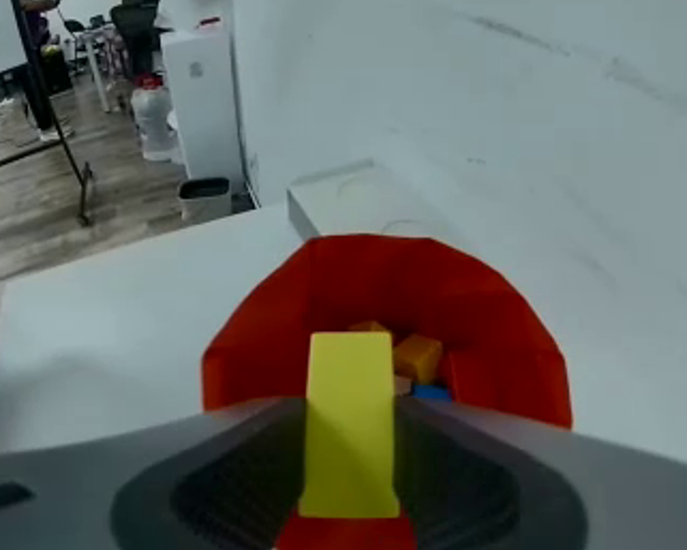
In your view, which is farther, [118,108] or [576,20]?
[118,108]

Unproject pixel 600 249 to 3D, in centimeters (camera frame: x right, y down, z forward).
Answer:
(18.5, -1.5, 19.6)

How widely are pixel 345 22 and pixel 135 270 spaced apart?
46.3cm

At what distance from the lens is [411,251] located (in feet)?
0.639

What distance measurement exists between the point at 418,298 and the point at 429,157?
0.641 feet

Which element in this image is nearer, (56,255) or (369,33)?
(369,33)

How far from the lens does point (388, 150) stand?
40.5cm

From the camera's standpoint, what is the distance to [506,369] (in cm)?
17.5

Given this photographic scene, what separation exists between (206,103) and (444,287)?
4.607ft

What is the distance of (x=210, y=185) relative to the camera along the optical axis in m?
1.431

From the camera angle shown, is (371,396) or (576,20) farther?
(576,20)

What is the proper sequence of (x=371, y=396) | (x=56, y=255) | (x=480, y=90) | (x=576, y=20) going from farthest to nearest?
(x=56, y=255)
(x=480, y=90)
(x=576, y=20)
(x=371, y=396)

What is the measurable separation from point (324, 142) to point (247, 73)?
0.677 meters

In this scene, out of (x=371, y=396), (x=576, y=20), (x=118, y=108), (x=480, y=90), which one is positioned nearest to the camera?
(x=371, y=396)

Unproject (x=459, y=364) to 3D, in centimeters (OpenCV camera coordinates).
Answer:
(7.7, 6.2, 20.9)

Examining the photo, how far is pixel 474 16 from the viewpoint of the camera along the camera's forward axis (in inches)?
8.60

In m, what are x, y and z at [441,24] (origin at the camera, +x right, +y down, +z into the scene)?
(0.097, -0.242, 0.253)

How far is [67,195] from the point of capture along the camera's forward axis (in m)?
1.531

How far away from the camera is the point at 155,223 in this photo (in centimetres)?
143.3

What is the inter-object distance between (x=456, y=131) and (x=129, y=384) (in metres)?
0.421

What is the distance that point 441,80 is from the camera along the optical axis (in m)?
0.282

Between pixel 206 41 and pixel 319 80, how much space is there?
35.11 inches

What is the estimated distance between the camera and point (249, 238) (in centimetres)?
44.5
